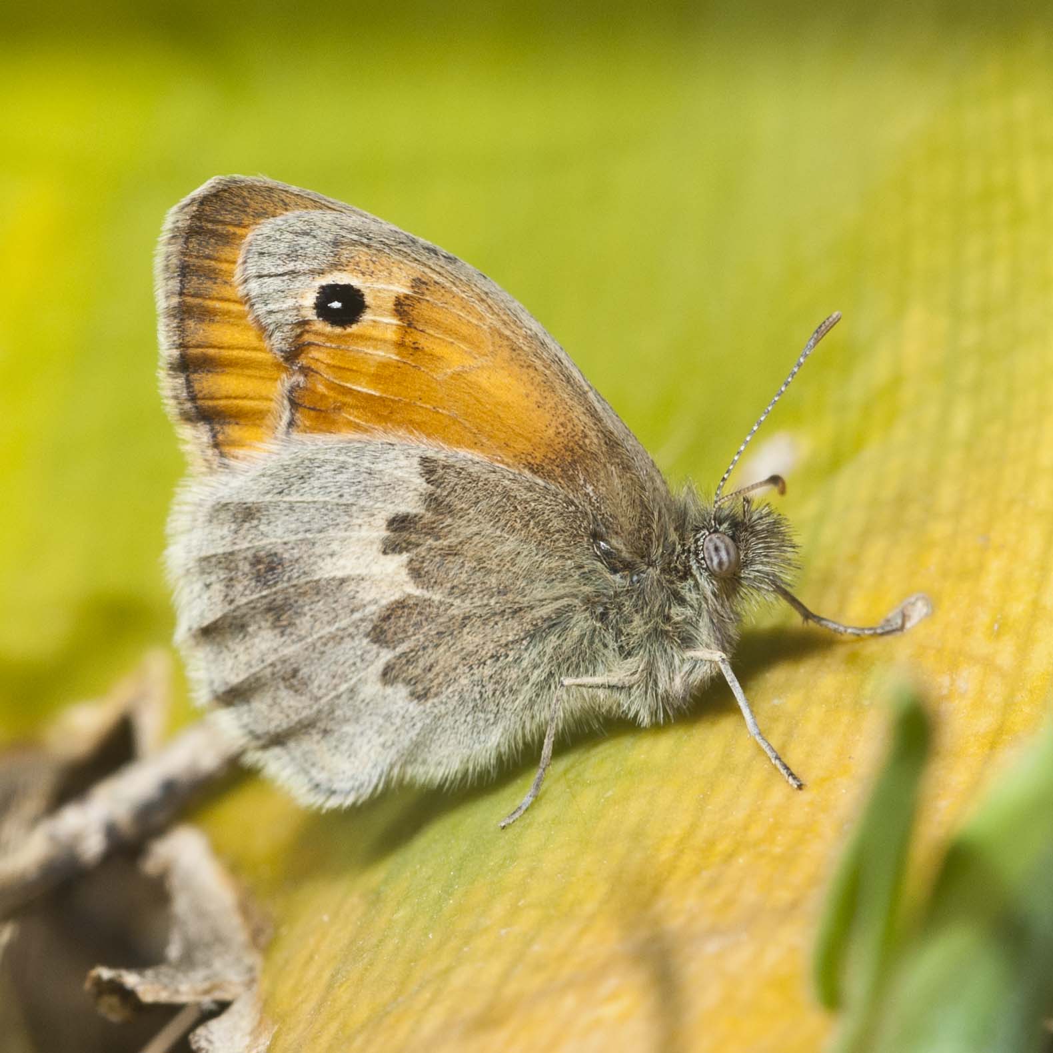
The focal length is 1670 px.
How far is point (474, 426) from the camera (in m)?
0.05
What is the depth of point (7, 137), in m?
0.06
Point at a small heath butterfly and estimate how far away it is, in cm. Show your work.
Location: (426, 508)
Edges: (157, 293), (800, 782)
Size in pixels = √((800 - 157)² + (782 - 293)²) = 808 px
True size ≈ 2.3 cm
Depth = focal length · true size / size in pixels = 1670 · 2.3 / 808 = 4.8 cm
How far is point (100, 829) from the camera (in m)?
0.05
